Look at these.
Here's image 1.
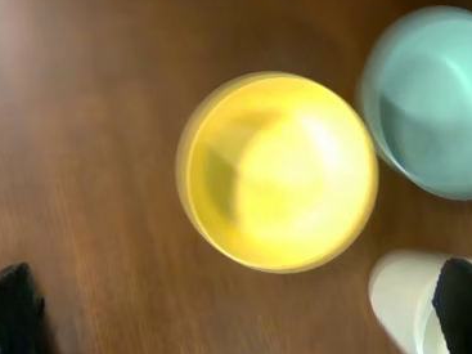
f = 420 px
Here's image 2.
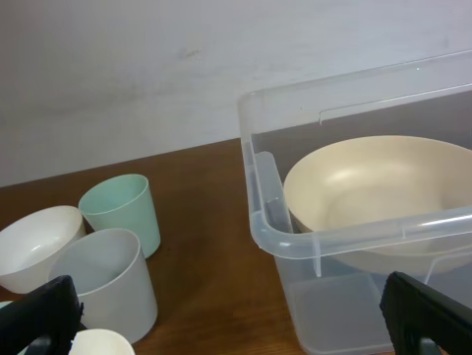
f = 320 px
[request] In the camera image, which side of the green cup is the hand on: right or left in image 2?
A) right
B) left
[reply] A
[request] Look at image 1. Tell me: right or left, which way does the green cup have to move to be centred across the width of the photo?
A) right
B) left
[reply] B
